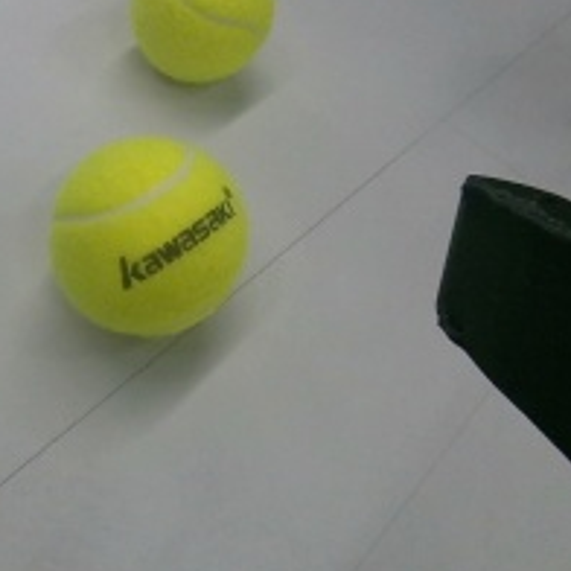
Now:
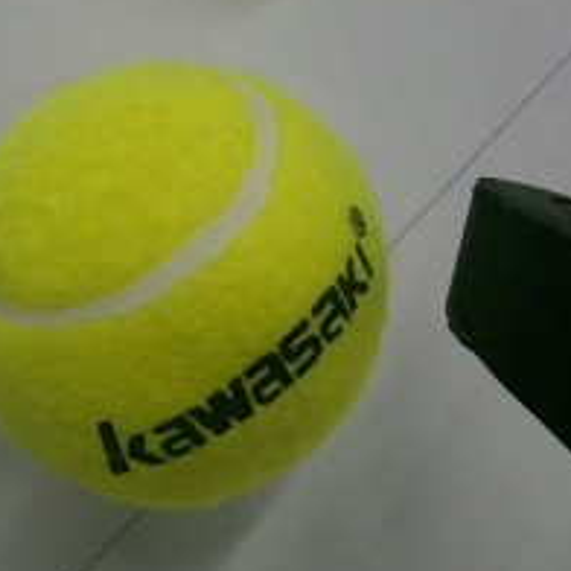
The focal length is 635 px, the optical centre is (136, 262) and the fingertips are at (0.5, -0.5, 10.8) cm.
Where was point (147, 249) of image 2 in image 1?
[141, 187]
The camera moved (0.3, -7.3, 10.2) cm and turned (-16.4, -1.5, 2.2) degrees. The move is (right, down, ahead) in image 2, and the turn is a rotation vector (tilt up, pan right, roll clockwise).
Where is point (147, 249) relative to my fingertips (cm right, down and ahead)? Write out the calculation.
In image 1: (141, 187)
Lens distortion: small
With the camera's turn undone = (141, 187) rotated by (16.4, 1.5, -2.2) degrees = (152, -10)
Shift in y = -10 − 249 = -259 px
Pixels from centre = -10 − 262 = -272 px
Depth = (focal length × move down − pixels from centre × move ahead) / shift = (635 × (-7.3) − (-272) × 10.2) / (-259) = (-4635.5 − (-2774.4)) / (-259) = -1861.1 / (-259) = 7.2 cm
Right of the camera = (x − centre x) × depth / focal length = (147 − 136) × 7.2 / 635 = 0.1 cm
Down from the camera = (y − centre y) × depth / focal length = (249 − 262) × 7.2 / 635 = -0.1 cm
From the fingertips = (right, down, depth) − fingertips = (0.1, -0.1, 7.2) − (0.5, -0.5, 10.8) = (-0.4, 0.4, -3.6) cm
Would closing now pinch that exact spot? maybe
